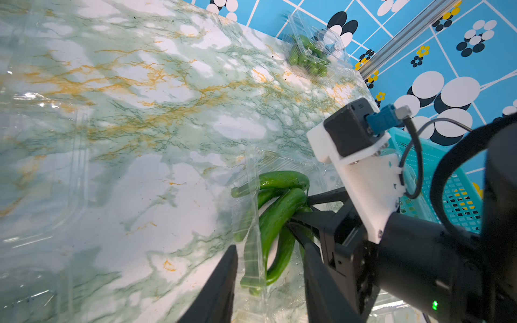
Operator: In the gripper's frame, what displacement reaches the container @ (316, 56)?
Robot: It's 0.110 m to the right, 0.082 m up and 0.386 m forward in the gripper's frame.
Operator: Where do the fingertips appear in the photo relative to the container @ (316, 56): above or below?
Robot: The fingertips appear below the container @ (316, 56) in the photo.
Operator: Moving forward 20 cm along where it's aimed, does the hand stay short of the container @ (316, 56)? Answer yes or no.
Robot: Yes
